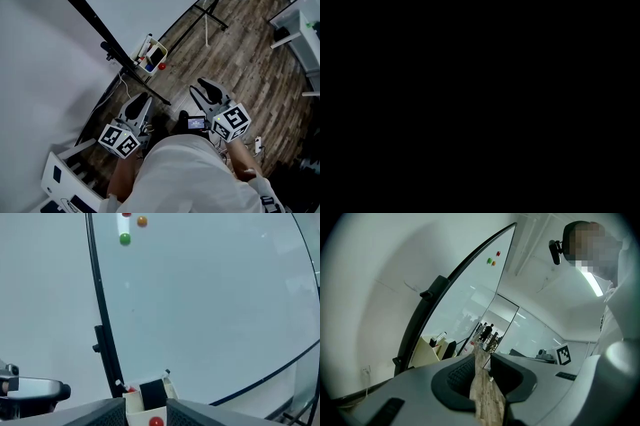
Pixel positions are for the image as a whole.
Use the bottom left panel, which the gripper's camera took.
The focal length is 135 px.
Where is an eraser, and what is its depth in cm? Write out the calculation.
Position in the image: (153, 393)
Edge pixels: (142, 397), (165, 392)
Span in pixels = √((165 - 142)² + (397 - 392)²) = 24 px
Actual span ≈ 5.0 cm
Distance = focal length × actual span / span in pixels = 135 × 5.0 / 24 = 28.1 cm
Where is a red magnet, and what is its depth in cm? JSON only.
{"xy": [156, 424], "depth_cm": 24.1}
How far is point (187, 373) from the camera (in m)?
0.371
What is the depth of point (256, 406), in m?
0.727
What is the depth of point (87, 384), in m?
0.347
